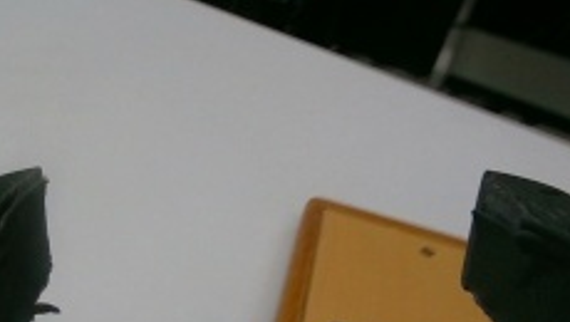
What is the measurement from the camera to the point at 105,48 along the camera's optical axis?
431 mm

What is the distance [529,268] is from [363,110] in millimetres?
359

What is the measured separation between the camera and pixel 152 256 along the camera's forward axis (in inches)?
9.57

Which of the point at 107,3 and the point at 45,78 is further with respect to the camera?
the point at 107,3

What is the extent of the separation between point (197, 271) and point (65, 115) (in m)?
0.153

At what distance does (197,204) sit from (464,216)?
0.528 feet

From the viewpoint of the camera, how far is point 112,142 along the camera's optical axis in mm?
315

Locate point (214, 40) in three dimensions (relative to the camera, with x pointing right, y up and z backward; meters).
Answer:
(-0.067, 0.112, -0.500)

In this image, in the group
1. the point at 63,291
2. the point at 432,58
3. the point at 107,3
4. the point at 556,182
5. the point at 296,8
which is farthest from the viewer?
the point at 296,8

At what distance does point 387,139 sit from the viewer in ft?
1.321

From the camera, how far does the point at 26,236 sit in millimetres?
78

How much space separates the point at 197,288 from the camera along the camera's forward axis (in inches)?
9.16

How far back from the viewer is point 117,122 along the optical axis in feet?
1.100

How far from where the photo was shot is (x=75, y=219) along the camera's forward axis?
25.0 centimetres

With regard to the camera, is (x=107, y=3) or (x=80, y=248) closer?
(x=80, y=248)

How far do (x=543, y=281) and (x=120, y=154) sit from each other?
26.1cm

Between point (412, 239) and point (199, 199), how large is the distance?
11.0 centimetres

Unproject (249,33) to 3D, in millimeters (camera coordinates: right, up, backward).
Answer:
(-37, 126, -537)

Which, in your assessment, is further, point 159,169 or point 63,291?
point 159,169

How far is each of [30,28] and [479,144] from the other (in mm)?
374

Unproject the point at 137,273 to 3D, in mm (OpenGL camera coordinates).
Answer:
(-65, -50, -231)

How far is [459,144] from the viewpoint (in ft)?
1.392

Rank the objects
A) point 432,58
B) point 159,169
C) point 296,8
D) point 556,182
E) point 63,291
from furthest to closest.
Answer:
point 296,8 → point 432,58 → point 556,182 → point 159,169 → point 63,291
